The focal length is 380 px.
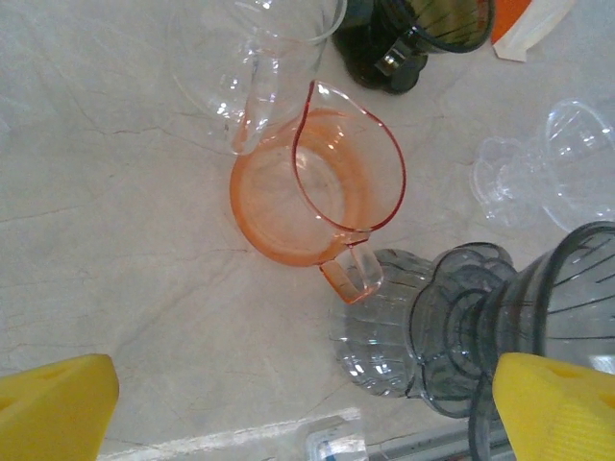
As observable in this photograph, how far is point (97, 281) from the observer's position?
0.747 feet

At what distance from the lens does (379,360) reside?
23.5 centimetres

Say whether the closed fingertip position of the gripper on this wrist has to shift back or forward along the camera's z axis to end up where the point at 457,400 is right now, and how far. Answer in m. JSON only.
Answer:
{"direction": "forward", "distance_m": 0.107}

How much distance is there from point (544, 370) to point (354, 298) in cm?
16.0

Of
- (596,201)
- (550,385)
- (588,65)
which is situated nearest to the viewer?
(550,385)

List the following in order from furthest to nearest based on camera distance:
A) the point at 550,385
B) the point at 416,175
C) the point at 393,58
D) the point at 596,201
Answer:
the point at 596,201 → the point at 416,175 → the point at 393,58 → the point at 550,385

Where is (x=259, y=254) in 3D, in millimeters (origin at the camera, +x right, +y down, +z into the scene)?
(-30, 17, 272)

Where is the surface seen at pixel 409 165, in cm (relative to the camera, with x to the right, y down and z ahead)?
(9.7, -6.0, 34.0)

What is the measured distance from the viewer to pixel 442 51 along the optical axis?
0.266 m

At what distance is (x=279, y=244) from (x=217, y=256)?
1.80 inches

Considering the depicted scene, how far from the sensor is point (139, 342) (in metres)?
0.232

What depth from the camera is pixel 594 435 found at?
6.3cm

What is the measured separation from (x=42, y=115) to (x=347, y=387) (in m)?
0.276

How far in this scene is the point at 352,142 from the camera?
0.891ft

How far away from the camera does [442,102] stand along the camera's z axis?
36.9 centimetres

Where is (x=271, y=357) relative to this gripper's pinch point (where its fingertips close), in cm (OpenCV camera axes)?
(-2.2, 5.3, 17.2)

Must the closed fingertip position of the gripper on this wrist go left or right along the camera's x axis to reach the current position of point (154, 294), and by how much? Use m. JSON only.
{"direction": "left", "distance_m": 0.095}

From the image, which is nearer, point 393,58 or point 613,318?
point 613,318

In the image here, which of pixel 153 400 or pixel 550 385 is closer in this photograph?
pixel 550 385

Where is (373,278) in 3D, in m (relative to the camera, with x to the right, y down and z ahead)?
(0.042, 0.027, 0.220)

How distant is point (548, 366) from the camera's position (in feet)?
0.263

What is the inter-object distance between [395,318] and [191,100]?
20.2 centimetres

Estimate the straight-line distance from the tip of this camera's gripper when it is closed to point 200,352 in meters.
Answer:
0.173

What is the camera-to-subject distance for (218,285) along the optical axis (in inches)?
10.12

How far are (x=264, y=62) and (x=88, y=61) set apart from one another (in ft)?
0.376

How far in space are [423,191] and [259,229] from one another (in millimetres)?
160

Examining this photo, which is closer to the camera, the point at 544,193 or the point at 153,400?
the point at 153,400
